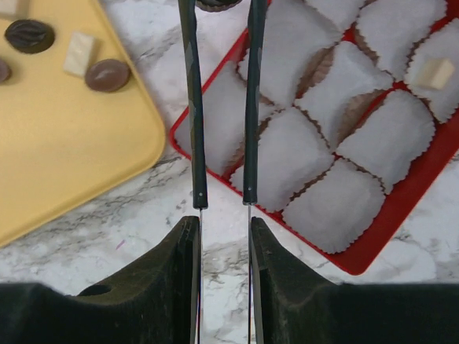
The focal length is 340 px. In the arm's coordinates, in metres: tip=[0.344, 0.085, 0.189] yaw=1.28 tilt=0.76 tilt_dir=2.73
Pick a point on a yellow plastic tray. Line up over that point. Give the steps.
Yellow plastic tray: pixel (19, 147)
Spot straight below the gripper: (213, 179)
Error right in the picture ≈ -0.170 m
Error up in the picture ≈ 0.033 m
Picture right, in the arm's axes = (cos(yaw), sin(yaw)) = (cos(1.28), sin(1.28)) = (0.287, 0.958)
Picture up, in the arm's axes = (-sin(yaw), cos(yaw)) = (-0.958, 0.287)
Move = error right * picture right + error up * picture up = -0.170 * (0.287, 0.958) + 0.033 * (-0.958, 0.287) = (-0.080, -0.153) m
Goal = tip + move = (0.344, 0.085) + (-0.080, -0.153) = (0.264, -0.068) m
Distance to move = sqrt((-0.080)^2 + (-0.153)^2) = 0.173 m
Lined up before moving (within 0.02 m)? 0.173 >= 0.02, so no
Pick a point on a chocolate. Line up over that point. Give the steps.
Chocolate: pixel (28, 34)
Spot straight below the gripper: (213, 179)
Error right in the picture ≈ -0.145 m
Error up in the picture ≈ 0.123 m
Picture right, in the arm's axes = (cos(yaw), sin(yaw)) = (cos(1.28), sin(1.28)) = (0.287, 0.958)
Picture up, in the arm's axes = (-sin(yaw), cos(yaw)) = (-0.958, 0.287)
Move = error right * picture right + error up * picture up = -0.145 * (0.287, 0.958) + 0.123 * (-0.958, 0.287) = (-0.159, -0.104) m
Goal = tip + move = (0.344, 0.085) + (-0.159, -0.104) = (0.185, -0.019) m
Distance to move = sqrt((-0.159)^2 + (-0.104)^2) = 0.190 m
Lined up before moving (within 0.02 m)? 0.190 >= 0.02, so no
